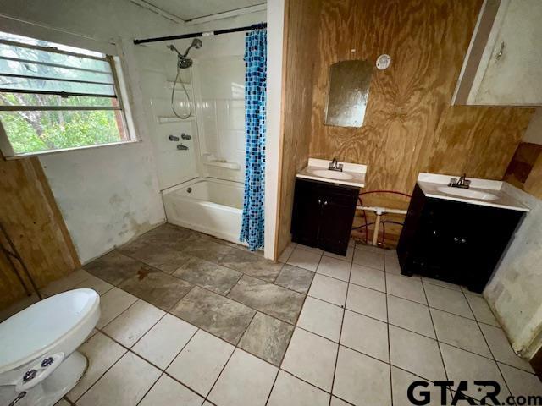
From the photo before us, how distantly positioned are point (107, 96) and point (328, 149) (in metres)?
2.29

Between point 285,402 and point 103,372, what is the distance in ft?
3.52

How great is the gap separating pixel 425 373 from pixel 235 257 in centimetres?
167

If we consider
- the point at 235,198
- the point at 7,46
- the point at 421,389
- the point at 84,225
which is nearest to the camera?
the point at 421,389

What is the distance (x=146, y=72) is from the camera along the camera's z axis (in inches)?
89.4

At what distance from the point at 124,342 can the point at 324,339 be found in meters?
1.34

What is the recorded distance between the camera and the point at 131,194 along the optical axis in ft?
7.67

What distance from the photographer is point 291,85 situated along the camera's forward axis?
5.41ft

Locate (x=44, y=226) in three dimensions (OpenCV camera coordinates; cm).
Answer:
(-185, 19, 172)

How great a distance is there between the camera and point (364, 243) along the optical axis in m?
2.51

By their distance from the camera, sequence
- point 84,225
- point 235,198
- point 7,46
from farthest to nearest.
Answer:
1. point 235,198
2. point 84,225
3. point 7,46

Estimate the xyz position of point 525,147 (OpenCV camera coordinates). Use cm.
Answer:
(205, -45, 170)

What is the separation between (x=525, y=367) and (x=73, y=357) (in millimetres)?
2784

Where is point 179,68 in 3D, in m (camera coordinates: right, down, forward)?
(-1.13, -1.65, 2.59)

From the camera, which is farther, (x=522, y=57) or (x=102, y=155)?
(x=102, y=155)

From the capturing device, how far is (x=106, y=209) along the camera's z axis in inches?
83.7

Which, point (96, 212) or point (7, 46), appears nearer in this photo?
point (7, 46)

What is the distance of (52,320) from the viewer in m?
1.16

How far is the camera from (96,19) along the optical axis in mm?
1790

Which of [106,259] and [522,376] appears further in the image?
[106,259]

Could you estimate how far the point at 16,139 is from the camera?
1545mm

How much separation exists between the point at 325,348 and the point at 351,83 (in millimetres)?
2302

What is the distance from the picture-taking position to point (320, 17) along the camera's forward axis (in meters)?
2.00
